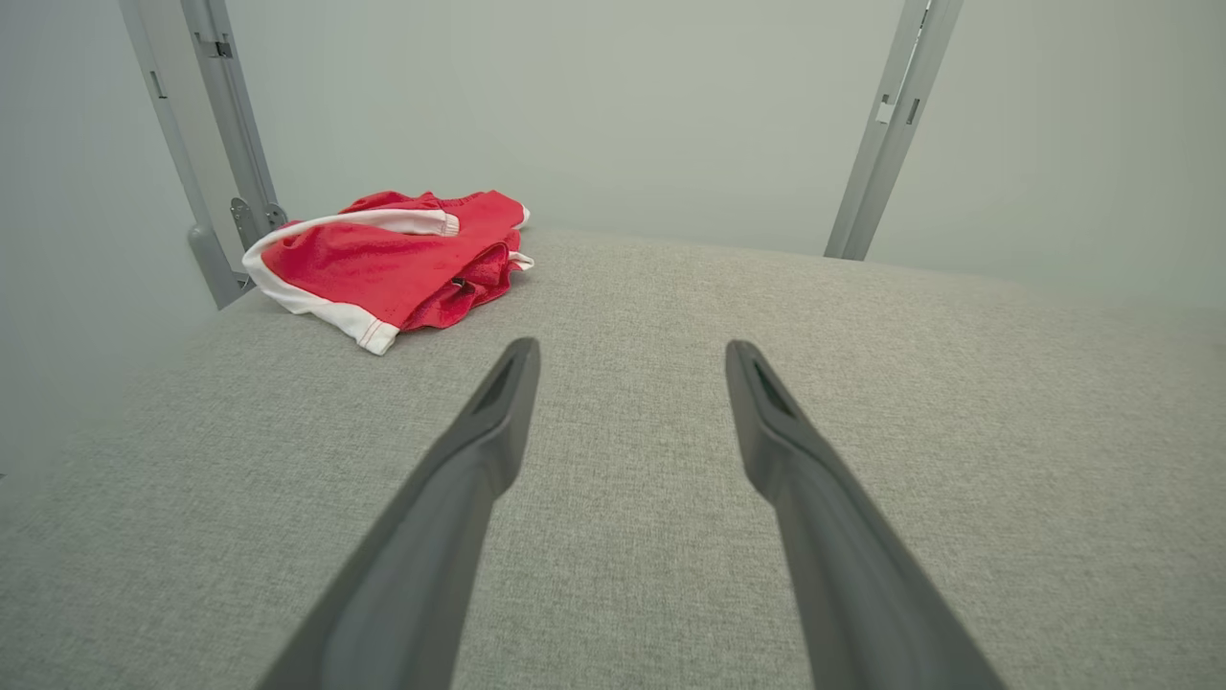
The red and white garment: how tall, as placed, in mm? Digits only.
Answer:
39
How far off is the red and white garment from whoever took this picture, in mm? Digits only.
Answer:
337
